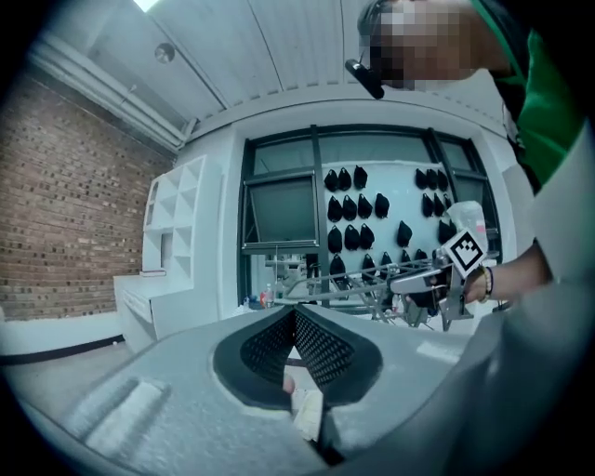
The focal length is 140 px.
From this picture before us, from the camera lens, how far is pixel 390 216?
51.50 inches

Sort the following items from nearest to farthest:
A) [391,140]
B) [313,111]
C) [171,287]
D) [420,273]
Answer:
[420,273], [171,287], [313,111], [391,140]

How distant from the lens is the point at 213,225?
46.41 inches

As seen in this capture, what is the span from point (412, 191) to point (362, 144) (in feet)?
2.817

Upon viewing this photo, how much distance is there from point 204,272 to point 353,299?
1.466 m

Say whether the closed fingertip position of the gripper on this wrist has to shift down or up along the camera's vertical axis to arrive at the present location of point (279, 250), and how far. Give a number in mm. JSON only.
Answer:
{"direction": "down", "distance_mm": 98}

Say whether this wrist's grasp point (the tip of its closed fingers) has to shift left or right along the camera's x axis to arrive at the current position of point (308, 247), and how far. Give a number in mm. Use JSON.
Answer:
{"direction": "right", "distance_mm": 139}

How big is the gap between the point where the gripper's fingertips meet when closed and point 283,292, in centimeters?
161.6

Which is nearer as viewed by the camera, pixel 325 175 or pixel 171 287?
pixel 171 287

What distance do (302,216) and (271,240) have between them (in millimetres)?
502

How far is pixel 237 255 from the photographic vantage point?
4.869 feet

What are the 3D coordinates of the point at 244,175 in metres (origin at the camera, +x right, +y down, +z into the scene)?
(-0.610, -0.755, 1.614)

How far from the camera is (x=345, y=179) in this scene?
4.624 feet

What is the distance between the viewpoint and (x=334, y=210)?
1.382m

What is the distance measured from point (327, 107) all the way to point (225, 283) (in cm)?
218.7

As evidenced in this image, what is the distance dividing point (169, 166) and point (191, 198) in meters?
1.206

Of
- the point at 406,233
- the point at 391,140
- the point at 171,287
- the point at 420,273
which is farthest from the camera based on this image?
the point at 391,140

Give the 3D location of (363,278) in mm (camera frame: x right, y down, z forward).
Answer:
(706, 432, 1303)

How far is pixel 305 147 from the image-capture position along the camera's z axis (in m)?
1.685

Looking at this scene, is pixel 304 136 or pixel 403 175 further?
pixel 304 136

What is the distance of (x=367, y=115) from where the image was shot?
4.181 ft

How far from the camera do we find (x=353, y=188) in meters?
1.421

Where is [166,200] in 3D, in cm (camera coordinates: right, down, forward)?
(-130.0, -36.7, 113.5)

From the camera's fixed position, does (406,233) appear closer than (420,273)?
No

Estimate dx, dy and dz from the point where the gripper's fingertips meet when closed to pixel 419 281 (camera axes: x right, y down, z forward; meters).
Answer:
(0.218, 0.028, 0.084)

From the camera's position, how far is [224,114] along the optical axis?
4.669ft

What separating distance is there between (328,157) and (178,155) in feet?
7.406
